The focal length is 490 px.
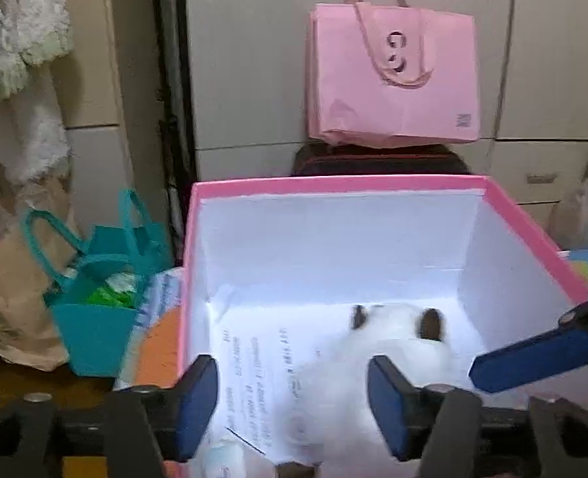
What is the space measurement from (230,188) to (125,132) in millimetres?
857

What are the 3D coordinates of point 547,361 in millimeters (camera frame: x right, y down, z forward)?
(104, 49, 177)

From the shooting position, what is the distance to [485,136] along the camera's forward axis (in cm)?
107.6

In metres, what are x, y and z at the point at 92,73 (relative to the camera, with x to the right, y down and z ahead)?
(-0.444, -0.369, 0.976)

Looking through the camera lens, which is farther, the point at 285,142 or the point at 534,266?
the point at 285,142

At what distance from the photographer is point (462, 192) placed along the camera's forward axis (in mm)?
324

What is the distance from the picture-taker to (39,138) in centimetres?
95.0

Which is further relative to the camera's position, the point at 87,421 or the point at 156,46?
the point at 156,46

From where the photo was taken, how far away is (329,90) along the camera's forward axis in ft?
2.757

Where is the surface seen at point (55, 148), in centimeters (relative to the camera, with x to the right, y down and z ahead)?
(-53.4, -20.5, 99.7)

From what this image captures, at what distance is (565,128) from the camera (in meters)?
1.093

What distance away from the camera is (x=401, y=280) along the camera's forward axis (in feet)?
1.185

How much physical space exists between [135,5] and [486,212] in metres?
0.995

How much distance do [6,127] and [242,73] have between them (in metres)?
0.510

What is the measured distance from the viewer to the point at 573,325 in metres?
0.171

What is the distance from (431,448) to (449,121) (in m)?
0.870

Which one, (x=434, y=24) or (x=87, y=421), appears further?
(x=434, y=24)

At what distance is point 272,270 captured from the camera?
34.3 cm

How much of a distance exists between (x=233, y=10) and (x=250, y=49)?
0.085 metres

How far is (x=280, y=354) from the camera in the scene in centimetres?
32.5

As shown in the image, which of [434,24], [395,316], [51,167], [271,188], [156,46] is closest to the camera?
[395,316]

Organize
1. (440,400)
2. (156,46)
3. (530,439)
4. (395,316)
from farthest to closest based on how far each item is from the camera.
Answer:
(156,46)
(395,316)
(440,400)
(530,439)

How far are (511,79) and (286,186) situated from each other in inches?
36.23
